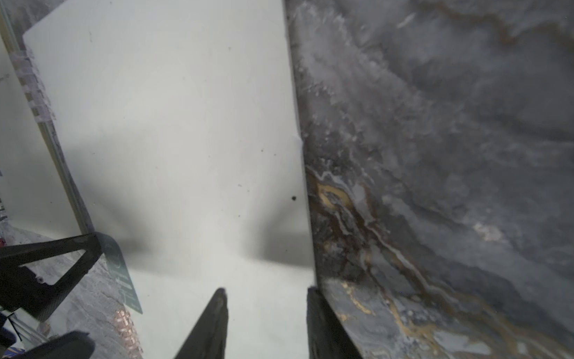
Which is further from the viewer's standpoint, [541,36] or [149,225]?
[149,225]

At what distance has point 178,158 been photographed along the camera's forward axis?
0.384 ft

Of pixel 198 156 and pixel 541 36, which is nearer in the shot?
pixel 541 36

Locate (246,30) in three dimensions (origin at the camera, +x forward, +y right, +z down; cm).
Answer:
(8.5, -1.5, -5.2)

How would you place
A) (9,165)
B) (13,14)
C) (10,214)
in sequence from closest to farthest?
(13,14) < (9,165) < (10,214)

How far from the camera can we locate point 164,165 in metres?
0.122

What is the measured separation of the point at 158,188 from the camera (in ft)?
0.428

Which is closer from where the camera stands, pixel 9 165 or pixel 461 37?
pixel 461 37

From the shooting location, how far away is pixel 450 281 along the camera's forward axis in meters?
0.089

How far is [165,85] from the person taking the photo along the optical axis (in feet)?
0.346

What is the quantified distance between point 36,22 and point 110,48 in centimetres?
7.6

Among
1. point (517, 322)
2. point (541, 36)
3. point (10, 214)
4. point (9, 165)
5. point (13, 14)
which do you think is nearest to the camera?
point (541, 36)

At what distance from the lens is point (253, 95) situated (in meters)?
0.092

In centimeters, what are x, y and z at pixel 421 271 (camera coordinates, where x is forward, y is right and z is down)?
(9.2, 4.9, 3.1)

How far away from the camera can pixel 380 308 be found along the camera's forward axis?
10.4cm

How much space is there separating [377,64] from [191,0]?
76 millimetres

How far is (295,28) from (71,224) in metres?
0.244

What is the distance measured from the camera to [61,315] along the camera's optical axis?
0.321 m

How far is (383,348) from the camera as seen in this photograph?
4.34 inches

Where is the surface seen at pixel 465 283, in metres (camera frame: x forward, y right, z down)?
(0.087, 0.061, 0.033)

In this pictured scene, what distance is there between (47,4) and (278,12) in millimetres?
151

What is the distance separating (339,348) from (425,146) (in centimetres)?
6.2

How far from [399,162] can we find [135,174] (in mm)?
139
